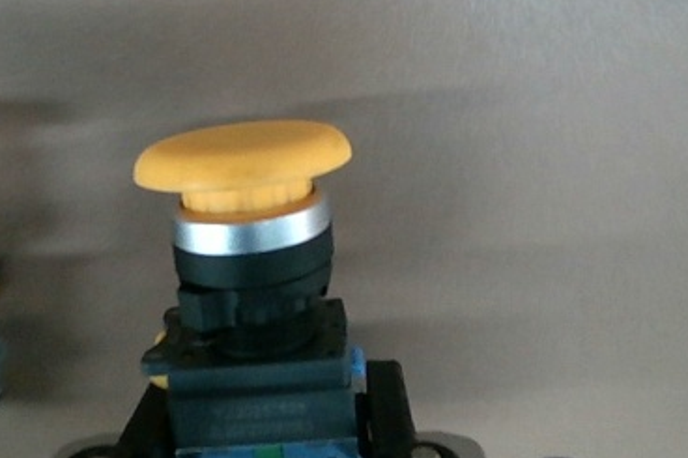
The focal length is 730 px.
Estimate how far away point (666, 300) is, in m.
0.18
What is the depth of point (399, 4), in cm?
16.5
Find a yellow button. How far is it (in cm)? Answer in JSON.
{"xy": [257, 165], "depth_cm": 12.2}
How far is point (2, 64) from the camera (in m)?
0.17
